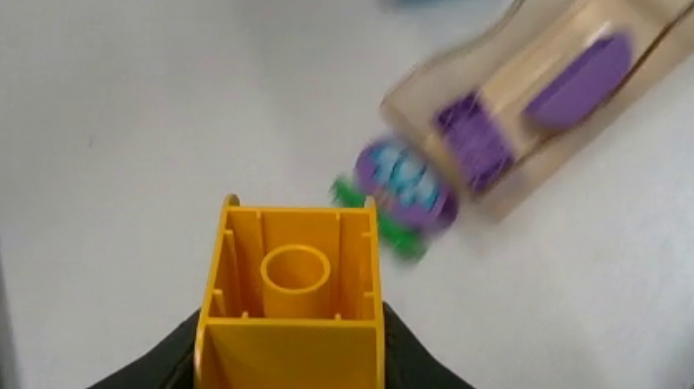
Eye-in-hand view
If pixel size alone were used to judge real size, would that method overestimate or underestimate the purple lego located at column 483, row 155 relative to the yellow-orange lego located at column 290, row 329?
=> underestimate
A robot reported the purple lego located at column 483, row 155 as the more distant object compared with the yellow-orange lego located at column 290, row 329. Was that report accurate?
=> yes
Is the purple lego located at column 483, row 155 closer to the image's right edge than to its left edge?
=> yes
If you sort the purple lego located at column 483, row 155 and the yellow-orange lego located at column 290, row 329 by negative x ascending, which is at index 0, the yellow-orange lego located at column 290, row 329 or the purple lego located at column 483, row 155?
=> the purple lego
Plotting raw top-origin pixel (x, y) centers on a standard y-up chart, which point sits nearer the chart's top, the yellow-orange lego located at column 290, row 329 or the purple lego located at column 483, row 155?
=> the yellow-orange lego
